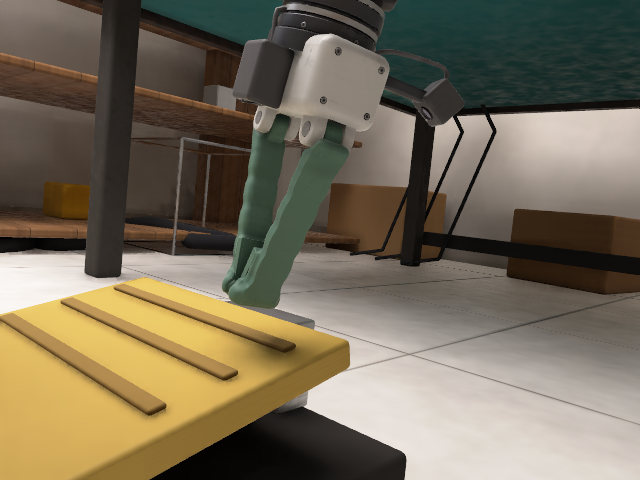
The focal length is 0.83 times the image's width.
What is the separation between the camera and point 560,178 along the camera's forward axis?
256.5 cm

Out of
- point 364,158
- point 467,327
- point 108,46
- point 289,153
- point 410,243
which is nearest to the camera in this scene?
point 467,327

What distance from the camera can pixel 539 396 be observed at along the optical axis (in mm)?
741

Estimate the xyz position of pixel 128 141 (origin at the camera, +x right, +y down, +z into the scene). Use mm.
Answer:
(-475, -244, 1330)

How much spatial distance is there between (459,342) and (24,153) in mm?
2229

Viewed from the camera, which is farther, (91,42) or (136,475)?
(91,42)

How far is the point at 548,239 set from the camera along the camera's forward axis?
2186 mm

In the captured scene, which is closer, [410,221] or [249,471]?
[249,471]

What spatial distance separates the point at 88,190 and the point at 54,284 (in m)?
1.032

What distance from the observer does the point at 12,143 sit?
2.401 meters

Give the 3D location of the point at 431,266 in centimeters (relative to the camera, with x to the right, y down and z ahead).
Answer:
(51.6, 12.3, 248.3)

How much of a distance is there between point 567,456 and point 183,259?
1.494 metres

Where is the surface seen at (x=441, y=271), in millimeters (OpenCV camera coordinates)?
(521, 135, 2301)

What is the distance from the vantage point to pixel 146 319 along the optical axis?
0.433m

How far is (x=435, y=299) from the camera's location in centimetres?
151.2

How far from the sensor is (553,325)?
1.289m

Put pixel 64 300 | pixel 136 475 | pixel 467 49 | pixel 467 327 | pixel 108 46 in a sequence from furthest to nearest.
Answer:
pixel 467 49 > pixel 108 46 > pixel 467 327 > pixel 64 300 > pixel 136 475

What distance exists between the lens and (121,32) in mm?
1286

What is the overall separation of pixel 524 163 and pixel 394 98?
85.0cm

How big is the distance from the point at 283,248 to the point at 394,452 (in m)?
0.194

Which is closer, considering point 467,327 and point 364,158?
point 467,327

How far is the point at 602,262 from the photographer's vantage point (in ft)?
6.253

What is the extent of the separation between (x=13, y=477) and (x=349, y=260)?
7.094 feet
